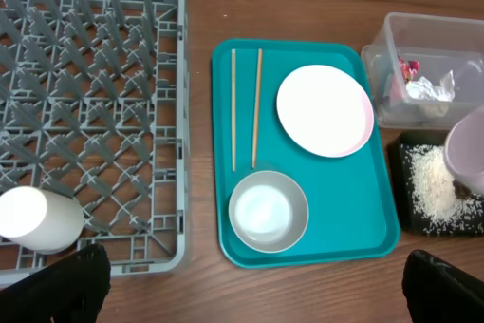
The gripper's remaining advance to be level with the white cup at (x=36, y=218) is 196 millimetres.
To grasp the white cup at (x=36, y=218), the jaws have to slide left.
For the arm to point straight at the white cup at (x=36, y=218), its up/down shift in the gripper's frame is 138 millimetres down.
